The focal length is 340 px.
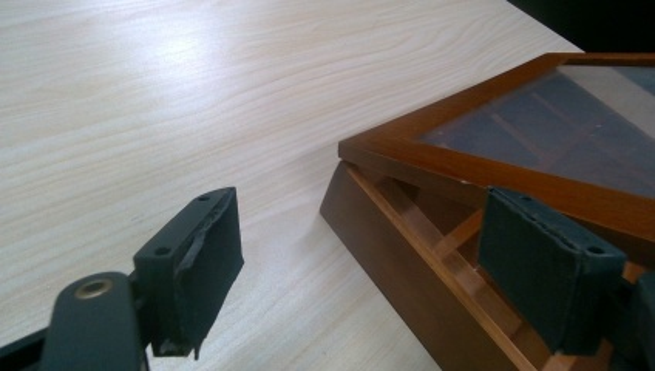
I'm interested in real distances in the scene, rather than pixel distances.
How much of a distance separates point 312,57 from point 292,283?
0.712ft

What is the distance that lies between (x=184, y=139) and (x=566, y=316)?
8.73 inches

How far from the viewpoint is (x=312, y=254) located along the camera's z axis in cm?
19.9

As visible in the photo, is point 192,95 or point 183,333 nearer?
point 183,333

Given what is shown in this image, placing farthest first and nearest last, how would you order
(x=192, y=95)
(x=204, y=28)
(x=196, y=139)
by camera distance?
(x=204, y=28) → (x=192, y=95) → (x=196, y=139)

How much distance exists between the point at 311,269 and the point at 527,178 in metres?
0.119

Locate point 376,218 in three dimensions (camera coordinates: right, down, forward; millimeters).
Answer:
(25, 17, 176)

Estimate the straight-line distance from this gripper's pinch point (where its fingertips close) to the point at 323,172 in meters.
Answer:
0.126

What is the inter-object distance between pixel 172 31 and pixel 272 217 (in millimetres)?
200

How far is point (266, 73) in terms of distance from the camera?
0.285 metres

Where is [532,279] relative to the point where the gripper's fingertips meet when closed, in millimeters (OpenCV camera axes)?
(37, 14, -37)

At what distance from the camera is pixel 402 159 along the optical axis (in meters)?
0.163

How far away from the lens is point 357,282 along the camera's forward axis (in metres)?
0.196

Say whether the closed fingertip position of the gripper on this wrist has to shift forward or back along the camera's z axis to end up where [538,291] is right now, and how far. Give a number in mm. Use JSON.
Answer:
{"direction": "back", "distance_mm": 39}

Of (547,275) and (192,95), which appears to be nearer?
(547,275)

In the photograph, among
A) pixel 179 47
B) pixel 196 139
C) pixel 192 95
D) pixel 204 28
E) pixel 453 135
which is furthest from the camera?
pixel 204 28

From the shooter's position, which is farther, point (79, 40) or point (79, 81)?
point (79, 40)

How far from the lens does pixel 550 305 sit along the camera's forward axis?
0.071 m

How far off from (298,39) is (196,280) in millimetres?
305

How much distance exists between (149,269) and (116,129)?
0.194 m

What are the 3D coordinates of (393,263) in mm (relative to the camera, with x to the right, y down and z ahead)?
(35, 41, 178)

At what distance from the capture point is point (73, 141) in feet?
0.671

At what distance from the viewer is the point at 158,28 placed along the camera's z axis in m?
0.286

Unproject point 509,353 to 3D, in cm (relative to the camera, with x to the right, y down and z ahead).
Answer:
(7.6, 7.0, 13.9)

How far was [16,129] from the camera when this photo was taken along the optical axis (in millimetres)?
200

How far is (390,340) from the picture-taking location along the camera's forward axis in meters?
0.181

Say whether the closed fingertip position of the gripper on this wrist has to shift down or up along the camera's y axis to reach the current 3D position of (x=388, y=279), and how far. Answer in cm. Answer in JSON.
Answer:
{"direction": "down", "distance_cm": 4.4}
